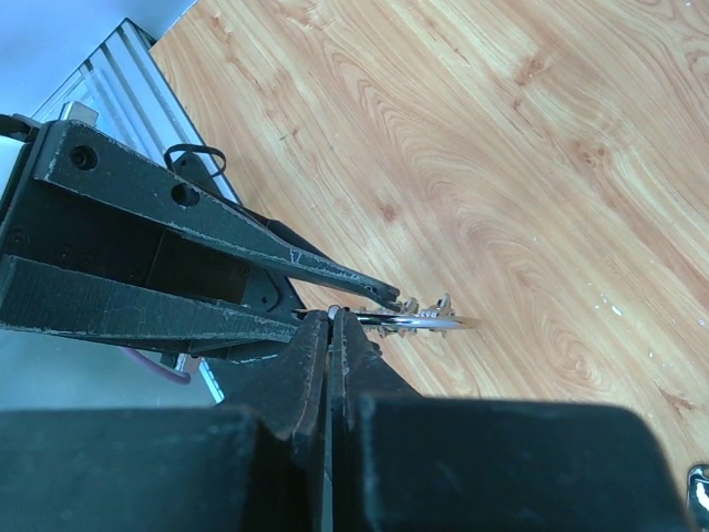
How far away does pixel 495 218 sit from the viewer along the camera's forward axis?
1.332ft

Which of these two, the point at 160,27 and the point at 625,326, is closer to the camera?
the point at 625,326

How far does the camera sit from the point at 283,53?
48.9cm

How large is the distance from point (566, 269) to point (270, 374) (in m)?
0.346

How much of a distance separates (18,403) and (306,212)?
0.435m

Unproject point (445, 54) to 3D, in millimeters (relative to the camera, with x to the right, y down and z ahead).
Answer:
(82, -192, 433)

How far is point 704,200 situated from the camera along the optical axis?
36.1 centimetres

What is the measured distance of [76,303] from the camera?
0.140m

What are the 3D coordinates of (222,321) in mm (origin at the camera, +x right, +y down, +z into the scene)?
(-44, 18, 155)

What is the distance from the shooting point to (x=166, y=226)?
0.155 metres

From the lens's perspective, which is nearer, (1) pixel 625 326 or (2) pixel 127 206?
(2) pixel 127 206

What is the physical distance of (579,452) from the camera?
32 millimetres

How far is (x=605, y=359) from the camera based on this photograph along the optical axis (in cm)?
37.1

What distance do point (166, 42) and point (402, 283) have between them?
1.310 ft

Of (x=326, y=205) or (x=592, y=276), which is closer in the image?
(x=592, y=276)

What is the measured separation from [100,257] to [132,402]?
414 mm

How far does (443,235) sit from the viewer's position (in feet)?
1.374

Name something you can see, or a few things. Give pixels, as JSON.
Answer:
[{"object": "silver ring", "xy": [425, 323]}]
